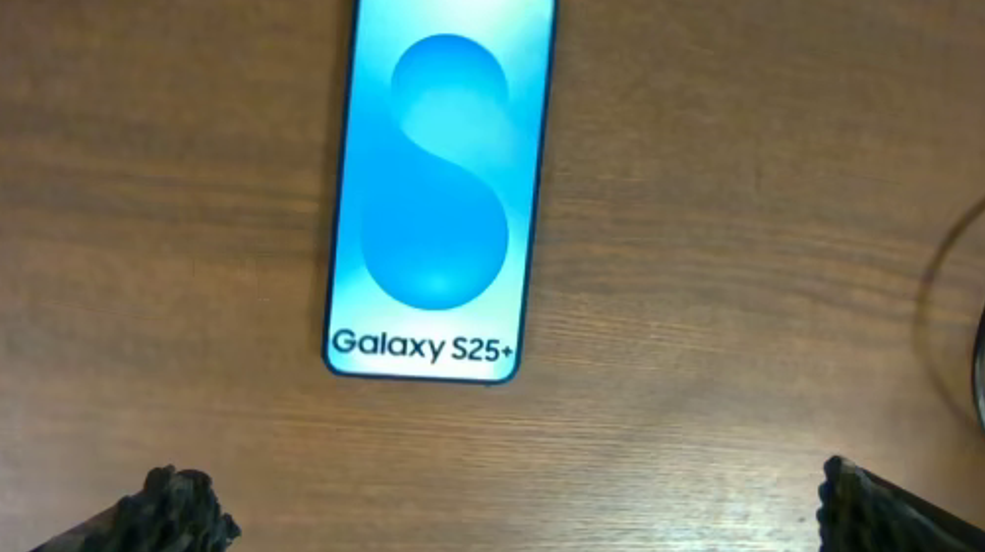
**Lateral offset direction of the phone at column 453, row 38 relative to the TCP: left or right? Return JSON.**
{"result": "left"}

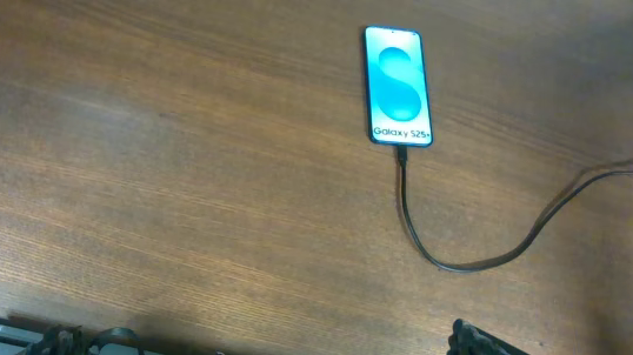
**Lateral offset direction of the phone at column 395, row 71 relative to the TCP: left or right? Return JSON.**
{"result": "right"}

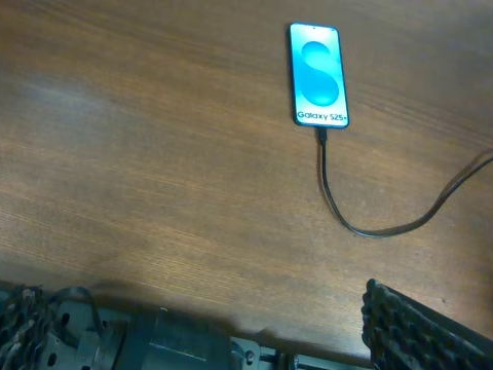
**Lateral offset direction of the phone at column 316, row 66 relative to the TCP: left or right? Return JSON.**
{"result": "right"}

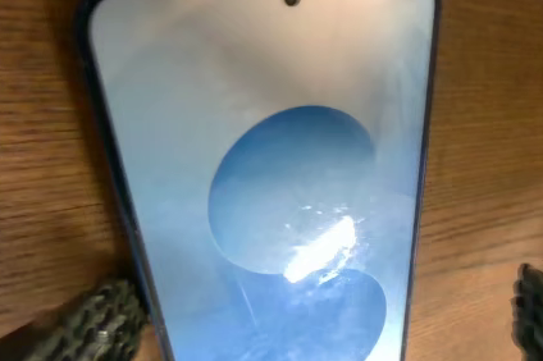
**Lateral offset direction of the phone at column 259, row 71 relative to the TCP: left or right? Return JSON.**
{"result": "left"}

